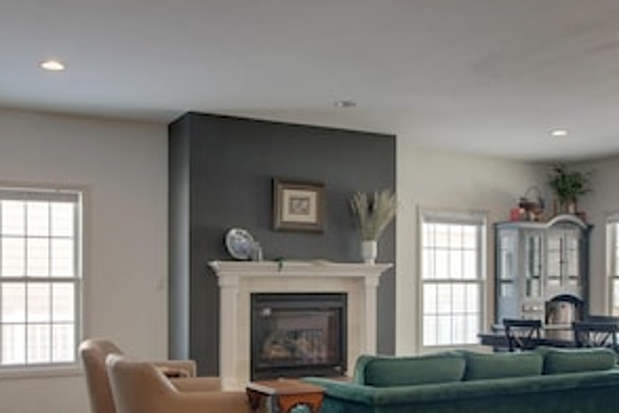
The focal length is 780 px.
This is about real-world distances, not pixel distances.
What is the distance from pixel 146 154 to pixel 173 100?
1.06 meters

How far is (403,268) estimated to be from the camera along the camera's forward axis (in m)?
8.58

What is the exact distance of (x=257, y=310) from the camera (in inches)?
277

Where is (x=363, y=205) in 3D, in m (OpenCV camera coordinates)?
(0.52, 0.00, 7.62)

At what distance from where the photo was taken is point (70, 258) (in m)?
7.00

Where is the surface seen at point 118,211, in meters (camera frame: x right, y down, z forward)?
(-1.73, 0.06, 7.16)

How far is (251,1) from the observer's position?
4200 millimetres

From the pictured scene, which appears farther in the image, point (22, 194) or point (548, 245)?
point (548, 245)

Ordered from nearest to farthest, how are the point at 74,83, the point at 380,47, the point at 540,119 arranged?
the point at 380,47 → the point at 74,83 → the point at 540,119

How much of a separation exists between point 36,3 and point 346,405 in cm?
271

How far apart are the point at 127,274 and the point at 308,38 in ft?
10.8

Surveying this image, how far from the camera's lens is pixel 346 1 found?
4.19 meters

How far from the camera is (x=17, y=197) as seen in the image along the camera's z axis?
6845mm

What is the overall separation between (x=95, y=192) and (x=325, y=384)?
11.5ft

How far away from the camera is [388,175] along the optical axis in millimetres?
7947

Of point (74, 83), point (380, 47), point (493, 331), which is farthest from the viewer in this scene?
point (493, 331)

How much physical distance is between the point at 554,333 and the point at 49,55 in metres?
5.67

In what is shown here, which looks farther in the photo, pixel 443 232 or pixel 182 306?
pixel 443 232

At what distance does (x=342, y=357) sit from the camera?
24.5ft

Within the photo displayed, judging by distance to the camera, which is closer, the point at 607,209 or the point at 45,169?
the point at 45,169

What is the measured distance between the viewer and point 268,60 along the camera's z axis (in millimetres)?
5281

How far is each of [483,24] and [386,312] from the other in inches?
153

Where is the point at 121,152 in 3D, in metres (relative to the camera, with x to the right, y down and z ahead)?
(-1.71, -0.48, 7.21)
